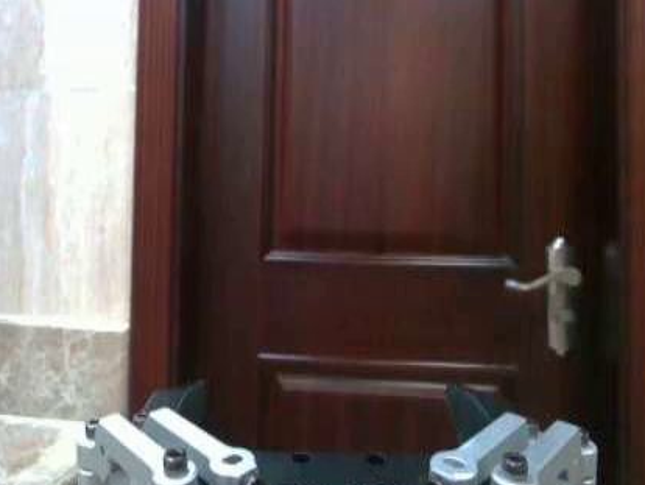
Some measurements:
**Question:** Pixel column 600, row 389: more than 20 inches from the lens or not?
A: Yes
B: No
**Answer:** A

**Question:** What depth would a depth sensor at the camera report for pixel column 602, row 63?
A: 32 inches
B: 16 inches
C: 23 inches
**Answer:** A

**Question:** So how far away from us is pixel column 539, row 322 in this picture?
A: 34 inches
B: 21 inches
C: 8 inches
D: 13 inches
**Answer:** A

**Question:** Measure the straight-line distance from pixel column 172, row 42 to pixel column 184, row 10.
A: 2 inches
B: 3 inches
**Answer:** A

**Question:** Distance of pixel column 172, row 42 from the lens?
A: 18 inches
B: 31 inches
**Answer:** B

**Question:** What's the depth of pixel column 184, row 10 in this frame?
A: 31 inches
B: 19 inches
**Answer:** A

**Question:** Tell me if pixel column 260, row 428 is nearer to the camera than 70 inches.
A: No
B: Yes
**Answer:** B

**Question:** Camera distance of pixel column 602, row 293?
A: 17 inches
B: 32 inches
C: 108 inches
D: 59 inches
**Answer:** B

